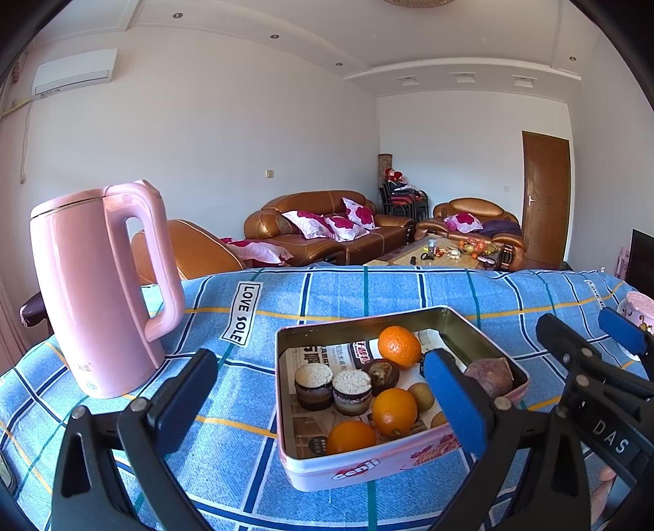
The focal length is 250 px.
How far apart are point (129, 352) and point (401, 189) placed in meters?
3.926

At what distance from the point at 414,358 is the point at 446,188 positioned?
415.2cm

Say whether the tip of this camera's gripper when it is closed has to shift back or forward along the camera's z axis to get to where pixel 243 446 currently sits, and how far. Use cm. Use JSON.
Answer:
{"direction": "forward", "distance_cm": 2.6}

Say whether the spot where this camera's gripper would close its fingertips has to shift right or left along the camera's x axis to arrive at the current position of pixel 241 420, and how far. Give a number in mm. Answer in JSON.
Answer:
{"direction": "left", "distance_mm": 66}

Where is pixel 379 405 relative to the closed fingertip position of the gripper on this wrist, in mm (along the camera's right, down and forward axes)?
(46, 61, 39)

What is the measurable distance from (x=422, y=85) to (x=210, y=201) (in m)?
3.764

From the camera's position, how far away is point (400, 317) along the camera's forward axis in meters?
0.263

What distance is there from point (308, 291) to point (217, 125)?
238.3cm

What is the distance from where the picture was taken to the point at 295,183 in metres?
2.794

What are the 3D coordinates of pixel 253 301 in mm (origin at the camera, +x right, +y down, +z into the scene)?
(-86, 29, 318)

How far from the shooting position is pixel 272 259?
53.37 inches

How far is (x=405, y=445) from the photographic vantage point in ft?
0.383

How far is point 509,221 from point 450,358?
3.660 meters

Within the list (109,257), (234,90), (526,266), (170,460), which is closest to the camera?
(170,460)

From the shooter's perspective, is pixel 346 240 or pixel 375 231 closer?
pixel 346 240

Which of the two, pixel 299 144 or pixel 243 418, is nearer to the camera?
pixel 243 418

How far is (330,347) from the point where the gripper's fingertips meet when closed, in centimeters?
13.9

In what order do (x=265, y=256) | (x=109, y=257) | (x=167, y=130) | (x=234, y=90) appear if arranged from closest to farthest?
(x=109, y=257) → (x=265, y=256) → (x=167, y=130) → (x=234, y=90)

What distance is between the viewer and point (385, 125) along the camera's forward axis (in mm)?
3822

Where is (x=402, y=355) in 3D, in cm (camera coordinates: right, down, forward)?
(7.8, 7.2, 22.1)

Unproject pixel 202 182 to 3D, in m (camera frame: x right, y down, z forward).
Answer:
(-1.064, -0.882, 1.982)

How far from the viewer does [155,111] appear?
1429 millimetres

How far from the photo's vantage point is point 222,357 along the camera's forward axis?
25.5cm

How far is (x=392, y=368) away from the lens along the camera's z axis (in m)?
0.213

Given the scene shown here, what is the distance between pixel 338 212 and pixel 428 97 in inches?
113.18

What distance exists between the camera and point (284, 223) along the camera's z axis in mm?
2294

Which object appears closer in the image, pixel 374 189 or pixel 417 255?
pixel 417 255
